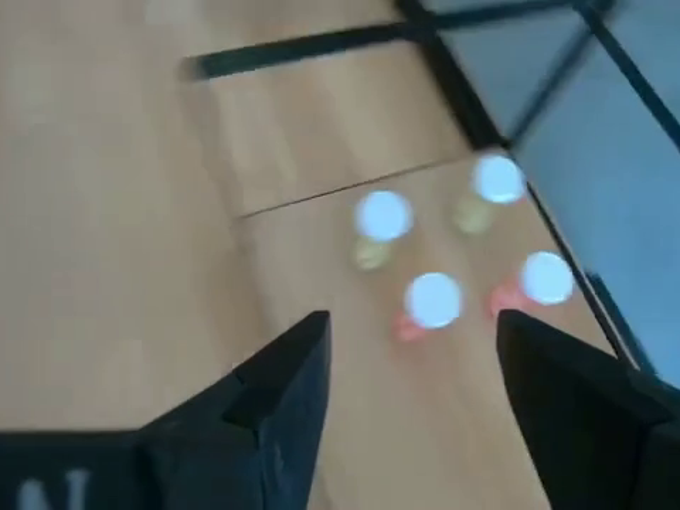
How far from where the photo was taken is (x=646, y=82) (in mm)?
1474

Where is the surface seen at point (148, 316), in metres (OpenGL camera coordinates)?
(-0.126, -0.041, -0.310)

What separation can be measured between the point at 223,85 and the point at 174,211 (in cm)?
11.9

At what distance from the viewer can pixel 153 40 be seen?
1.297 feet

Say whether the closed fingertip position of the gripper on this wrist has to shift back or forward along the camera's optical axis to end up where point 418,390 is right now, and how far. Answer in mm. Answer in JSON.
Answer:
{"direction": "forward", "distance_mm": 149}

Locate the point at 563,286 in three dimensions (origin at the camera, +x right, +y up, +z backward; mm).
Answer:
(111, -16, -221)

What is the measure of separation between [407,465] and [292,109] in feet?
0.913

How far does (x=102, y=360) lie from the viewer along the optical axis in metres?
0.298

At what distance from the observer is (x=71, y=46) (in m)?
0.387

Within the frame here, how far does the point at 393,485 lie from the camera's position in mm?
238

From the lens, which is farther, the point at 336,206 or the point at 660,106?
the point at 660,106

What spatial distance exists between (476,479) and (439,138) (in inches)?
10.11

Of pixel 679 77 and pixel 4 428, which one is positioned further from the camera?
pixel 679 77

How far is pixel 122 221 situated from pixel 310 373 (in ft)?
0.959

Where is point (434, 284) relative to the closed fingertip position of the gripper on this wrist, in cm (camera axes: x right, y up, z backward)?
(2.8, 0.4, -10.8)

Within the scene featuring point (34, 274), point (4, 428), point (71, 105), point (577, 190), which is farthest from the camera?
point (577, 190)

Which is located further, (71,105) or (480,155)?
(71,105)

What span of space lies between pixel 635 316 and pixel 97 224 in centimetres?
126.7

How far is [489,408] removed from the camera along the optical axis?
0.838 feet

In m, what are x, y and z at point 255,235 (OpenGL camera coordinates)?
(-0.051, 0.012, -0.285)

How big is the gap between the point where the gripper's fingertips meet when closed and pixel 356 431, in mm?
159

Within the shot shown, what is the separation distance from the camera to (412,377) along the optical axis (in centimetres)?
26.0

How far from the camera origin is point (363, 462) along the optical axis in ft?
0.793

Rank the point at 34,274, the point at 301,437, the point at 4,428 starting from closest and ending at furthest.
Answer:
the point at 301,437 → the point at 4,428 → the point at 34,274

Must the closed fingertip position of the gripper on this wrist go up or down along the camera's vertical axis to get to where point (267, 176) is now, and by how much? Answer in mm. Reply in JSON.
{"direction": "up", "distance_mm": 78}

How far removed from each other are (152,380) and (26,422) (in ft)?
0.240

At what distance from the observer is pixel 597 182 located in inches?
51.30
